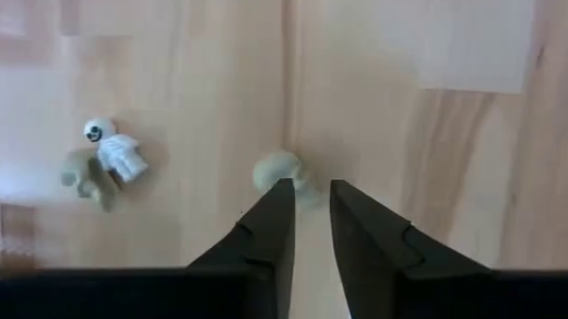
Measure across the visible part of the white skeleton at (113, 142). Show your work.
Actual size ≈ 3.5 cm
Edges: (100, 118), (133, 178)
Size in the image = √((133 − 100)² + (178 − 118)²) = 68 px
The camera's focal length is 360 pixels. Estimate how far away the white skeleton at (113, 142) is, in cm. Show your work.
Depth = focal length × actual size ÷ size in the image = 360 × 3.5 ÷ 68 = 18.5 cm
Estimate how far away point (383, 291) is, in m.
0.065
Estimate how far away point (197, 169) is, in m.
0.178
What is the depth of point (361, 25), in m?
0.154
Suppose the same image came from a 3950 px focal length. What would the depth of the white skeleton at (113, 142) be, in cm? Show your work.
Depth = focal length × actual size ÷ size in the image = 3950 × 3.5 ÷ 68 = 203.3 cm
